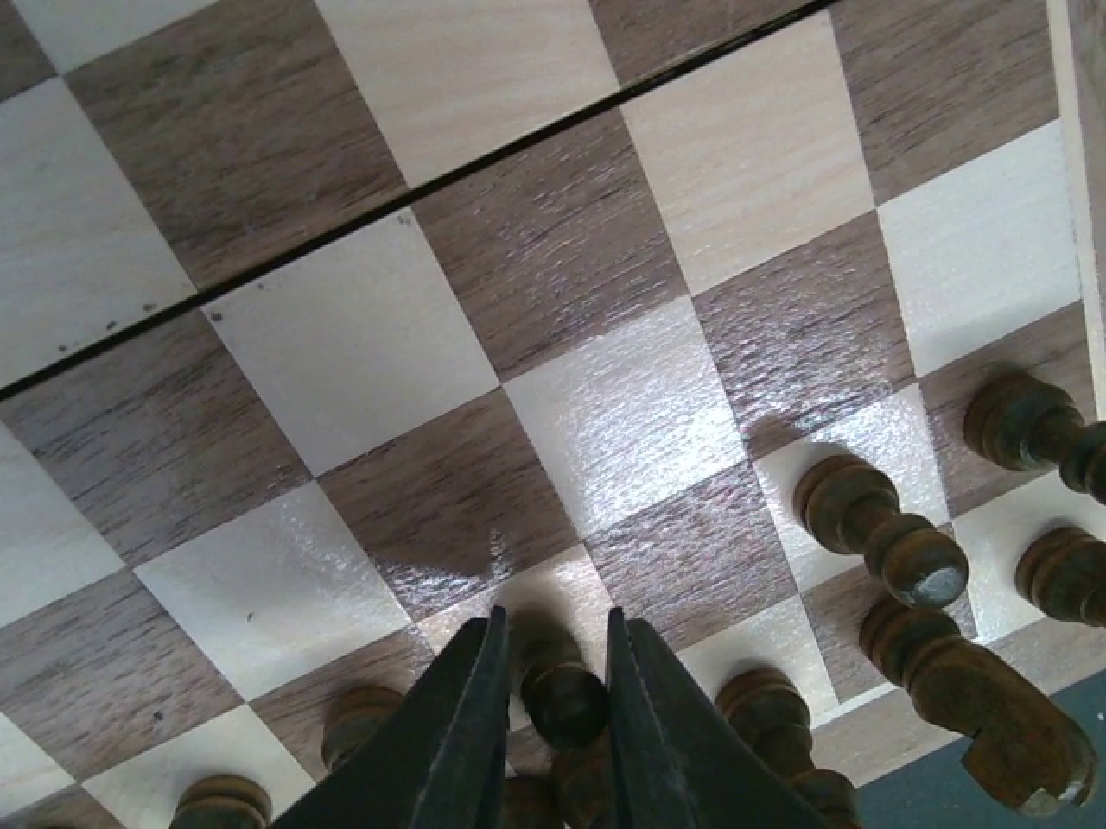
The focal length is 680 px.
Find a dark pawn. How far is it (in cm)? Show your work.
Pixel: (847, 501)
Endpoints: (810, 469), (950, 602)
Size in pixels = sqrt((950 - 810)^2 + (602 - 469)^2) = 193 px
Real size ≈ 2.9 cm
Distance = focal length * real size / size in pixels = 680 * 2.9 / 193 = 10.2 cm
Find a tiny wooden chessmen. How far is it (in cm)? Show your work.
Pixel: (1023, 422)
Endpoints: (1032, 468), (1060, 390)
Size in pixels = sqrt((1060 - 1032)^2 + (468 - 390)^2) = 83 px
Real size ≈ 1.3 cm
Distance = focal length * real size / size in pixels = 680 * 1.3 / 83 = 10.7 cm
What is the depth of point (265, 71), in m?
0.081
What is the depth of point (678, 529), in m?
0.113
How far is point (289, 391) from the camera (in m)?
0.094
